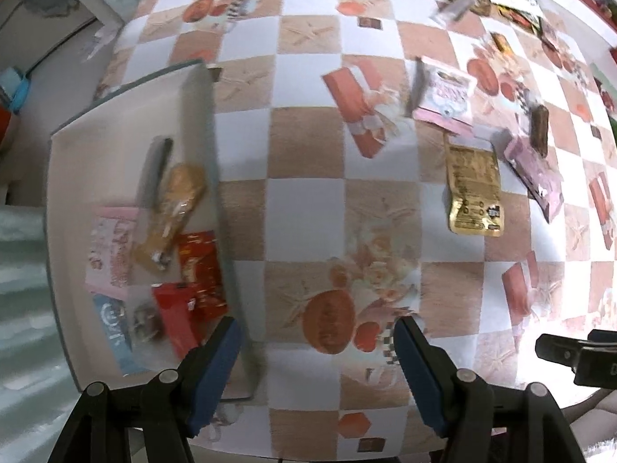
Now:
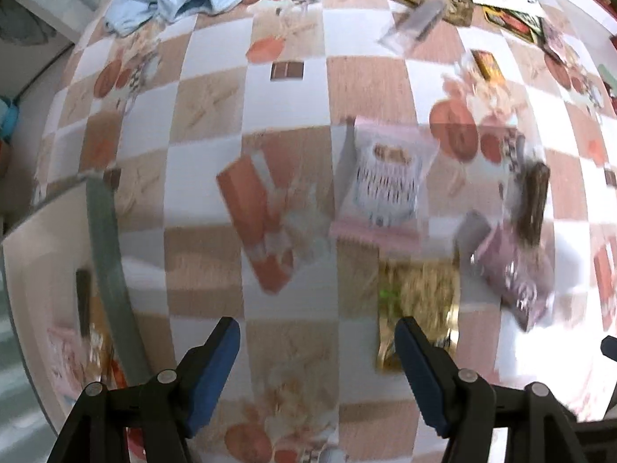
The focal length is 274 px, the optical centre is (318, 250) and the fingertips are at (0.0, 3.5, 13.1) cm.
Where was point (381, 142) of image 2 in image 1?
[441, 71]
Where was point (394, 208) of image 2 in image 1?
[455, 105]
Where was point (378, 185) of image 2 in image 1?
[444, 91]
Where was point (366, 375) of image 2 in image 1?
[443, 234]
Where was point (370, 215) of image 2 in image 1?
[440, 108]
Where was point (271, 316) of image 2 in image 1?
[366, 177]
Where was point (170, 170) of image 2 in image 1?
[278, 69]
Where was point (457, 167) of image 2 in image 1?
[487, 98]
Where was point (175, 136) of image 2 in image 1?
[282, 48]
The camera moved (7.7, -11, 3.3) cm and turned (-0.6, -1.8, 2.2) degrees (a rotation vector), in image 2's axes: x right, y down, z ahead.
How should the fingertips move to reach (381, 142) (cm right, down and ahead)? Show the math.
Same point in image 1: (441, 71)
Lens distortion: too large to triangulate
Depth ≈ 16.9 cm
Right of the camera ≈ 4.2 cm
Down from the camera ≈ -7.2 cm
Offset = (right, down, depth) - fingertips = (4.2, -7.2, 16.9) - (0.0, 3.5, 13.1) = (4.2, -10.7, 3.8) cm
Would closing now pinch that exact spot? no
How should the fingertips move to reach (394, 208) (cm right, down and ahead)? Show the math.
Same point in image 1: (455, 105)
Lens distortion: too large to triangulate
Depth ≈ 16.3 cm
Right of the camera ≈ 4.7 cm
Down from the camera ≈ -2.6 cm
Offset = (right, down, depth) - fingertips = (4.7, -2.6, 16.3) - (0.0, 3.5, 13.1) = (4.7, -6.1, 3.2) cm
Would closing now pinch that exact spot? no
